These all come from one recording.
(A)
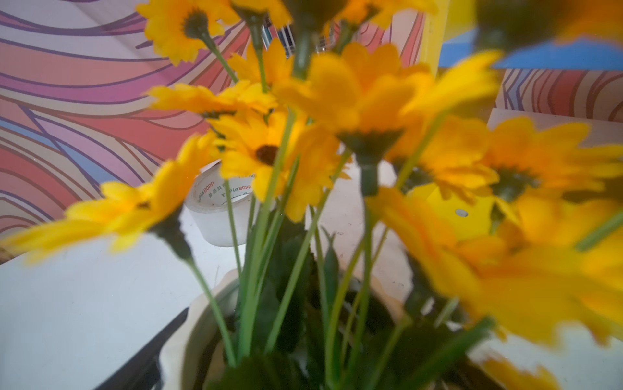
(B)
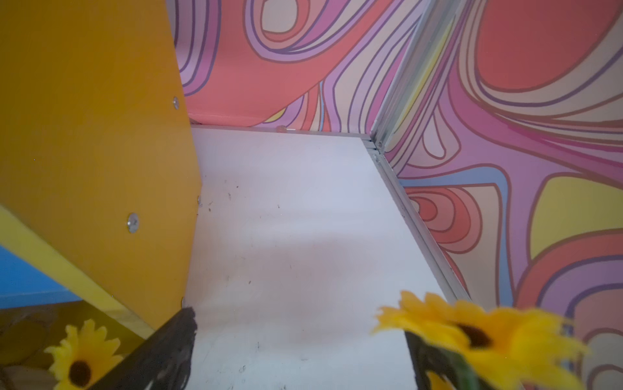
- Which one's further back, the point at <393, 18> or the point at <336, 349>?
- The point at <393, 18>.
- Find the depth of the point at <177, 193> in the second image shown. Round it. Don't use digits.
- Twenty-one centimetres.
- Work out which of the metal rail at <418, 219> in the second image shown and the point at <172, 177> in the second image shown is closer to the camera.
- The point at <172, 177> in the second image shown.
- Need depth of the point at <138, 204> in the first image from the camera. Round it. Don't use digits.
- Six centimetres.
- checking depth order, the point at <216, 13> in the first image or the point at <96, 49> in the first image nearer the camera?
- The point at <216, 13> in the first image.
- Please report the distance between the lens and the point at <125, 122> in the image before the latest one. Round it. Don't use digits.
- Thirty-three centimetres.
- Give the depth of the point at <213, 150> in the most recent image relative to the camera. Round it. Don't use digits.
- Thirty-eight centimetres.
